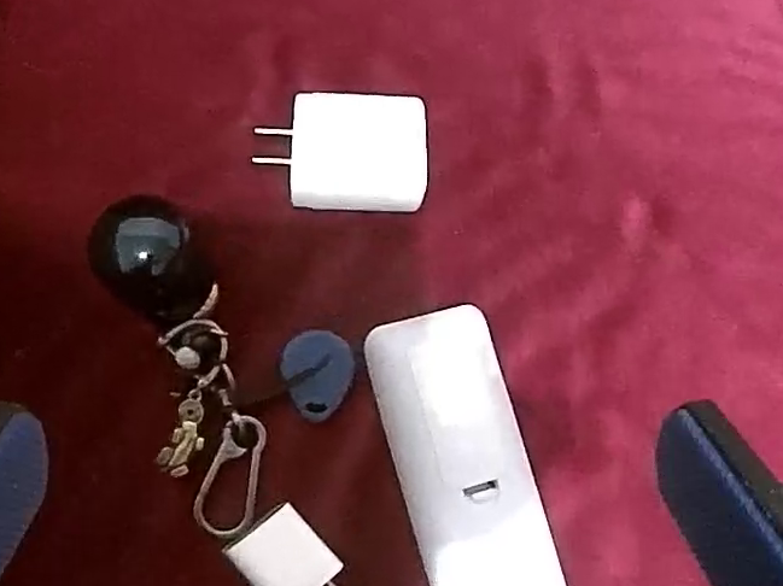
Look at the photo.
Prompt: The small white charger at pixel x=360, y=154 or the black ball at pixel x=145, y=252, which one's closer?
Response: black ball

